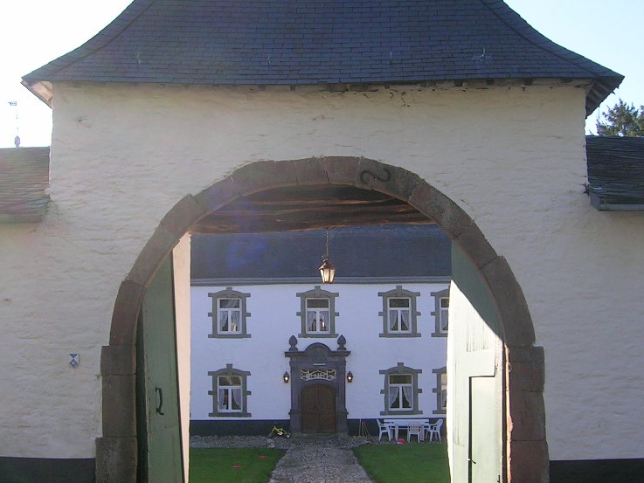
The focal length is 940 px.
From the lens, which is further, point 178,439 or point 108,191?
point 178,439

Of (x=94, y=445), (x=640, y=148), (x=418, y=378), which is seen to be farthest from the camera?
(x=418, y=378)

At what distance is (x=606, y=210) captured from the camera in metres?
8.26

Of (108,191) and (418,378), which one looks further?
(418,378)

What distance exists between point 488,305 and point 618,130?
33181mm

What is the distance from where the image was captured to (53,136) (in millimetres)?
8780

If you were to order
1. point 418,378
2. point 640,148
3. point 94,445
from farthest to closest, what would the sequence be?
point 418,378, point 640,148, point 94,445

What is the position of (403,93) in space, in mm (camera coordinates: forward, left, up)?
(8704, -750, 1370)

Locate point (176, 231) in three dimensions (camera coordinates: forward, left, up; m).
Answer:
(8.61, 1.34, 0.10)

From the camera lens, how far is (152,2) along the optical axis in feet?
31.9

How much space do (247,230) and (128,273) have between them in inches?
115

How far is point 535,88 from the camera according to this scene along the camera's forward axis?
28.5 feet

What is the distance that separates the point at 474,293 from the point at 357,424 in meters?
20.3

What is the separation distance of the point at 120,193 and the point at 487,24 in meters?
3.91

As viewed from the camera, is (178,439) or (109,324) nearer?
(109,324)

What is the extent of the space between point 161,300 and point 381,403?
2047 cm

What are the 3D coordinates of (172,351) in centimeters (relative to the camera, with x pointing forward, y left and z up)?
(1042, 166, -123)

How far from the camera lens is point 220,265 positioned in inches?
1196

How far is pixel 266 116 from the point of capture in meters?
8.77

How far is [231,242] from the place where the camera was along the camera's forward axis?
103 ft

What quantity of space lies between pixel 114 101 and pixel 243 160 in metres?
1.33

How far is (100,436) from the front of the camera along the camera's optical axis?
827 centimetres

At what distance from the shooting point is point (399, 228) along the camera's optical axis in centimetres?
3186
